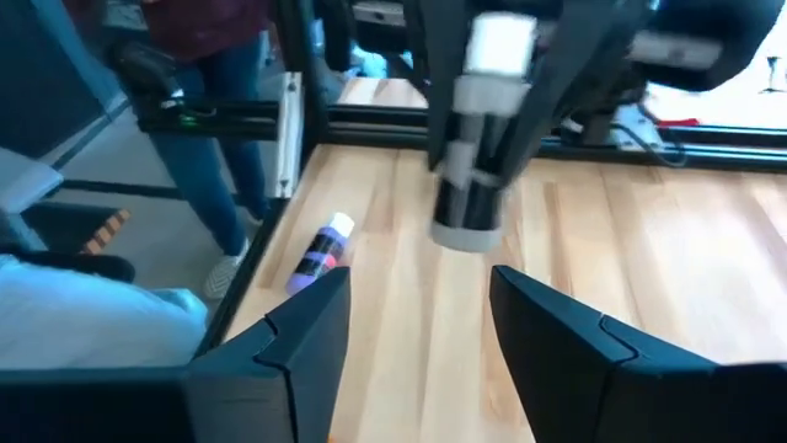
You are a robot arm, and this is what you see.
is the cap at pixel (x=342, y=223) on the gripper's right side Answer: no
Test item: indicate whether the paint bottle is located left or right of the gripper. Answer in a sentence. Answer: The answer is left.
how much further forward from the fingertips to the cap at pixel (x=342, y=223)
Tell me briefly. Answer: Around 12 inches to go.
